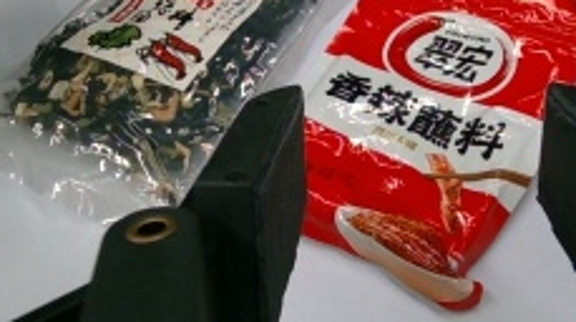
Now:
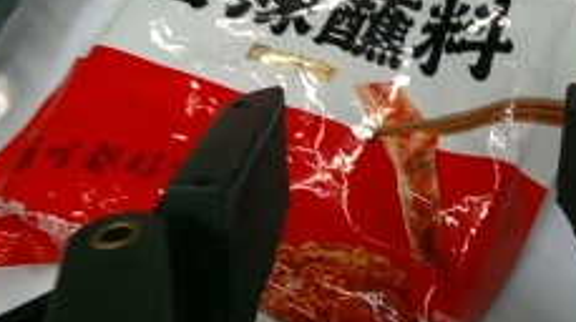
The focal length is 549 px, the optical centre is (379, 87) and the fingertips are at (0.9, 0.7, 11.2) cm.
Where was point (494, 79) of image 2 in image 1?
[492, 160]
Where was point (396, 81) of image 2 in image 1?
[445, 154]
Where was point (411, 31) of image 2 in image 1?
[455, 132]
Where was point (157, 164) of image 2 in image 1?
[331, 173]
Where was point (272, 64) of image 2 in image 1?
[386, 137]
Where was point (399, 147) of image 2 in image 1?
[443, 183]
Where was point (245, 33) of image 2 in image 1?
[372, 121]
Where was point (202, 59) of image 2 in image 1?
[351, 130]
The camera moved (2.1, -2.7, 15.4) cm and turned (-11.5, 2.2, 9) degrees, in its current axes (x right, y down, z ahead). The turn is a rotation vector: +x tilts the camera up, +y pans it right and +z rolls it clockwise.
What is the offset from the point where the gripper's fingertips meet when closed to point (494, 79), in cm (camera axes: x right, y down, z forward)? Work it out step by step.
Same point in image 1: (492, 160)
Lens distortion: small
With the camera's turn undone = (492, 160) rotated by (11.5, -2.2, -9) degrees = (471, 33)
Shift in y = 33 - 79 = -46 px
Pixels from centre = 33 - 87 = -54 px
Depth = (focal length × move down - pixels from centre × move ahead) / shift = (549 × (-2.7) - (-54) × 15.4) / (-46) = (-1482.3 - (-831.6)) / (-46) = -650.7 / (-46) = 14.1 cm
Right of the camera = (x - centre x) × depth / focal length = (494 - 379) × 14.1 / 549 = 3.0 cm
Down from the camera = (y - centre y) × depth / focal length = (79 - 87) × 14.1 / 549 = -0.2 cm
Offset = (right, down, depth) - fingertips = (3.0, -0.2, 14.1) - (0.9, 0.7, 11.2) = (2.1, -0.9, 2.9) cm
Would closing now pinch that exact spot? no
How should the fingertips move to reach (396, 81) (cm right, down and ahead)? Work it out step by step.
Same point in image 1: (445, 154)
Lens distortion: small
With the camera's turn undone = (445, 154) rotated by (11.5, -2.2, -9) degrees = (425, 34)
Shift in y = 34 - 81 = -47 px
Pixels from centre = 34 - 87 = -53 px
Depth = (focal length × move down - pixels from centre × move ahead) / shift = (549 × (-2.7) - (-53) × 15.4) / (-47) = (-1482.3 - (-816.2)) / (-47) = -666.1 / (-47) = 14.2 cm
Right of the camera = (x - centre x) × depth / focal length = (396 - 379) × 14.2 / 549 = 0.4 cm
Down from the camera = (y - centre y) × depth / focal length = (81 - 87) × 14.2 / 549 = -0.2 cm
Offset = (right, down, depth) - fingertips = (0.4, -0.2, 14.2) - (0.9, 0.7, 11.2) = (-0.5, -0.9, 3.0) cm
Would closing now pinch that exact spot? no
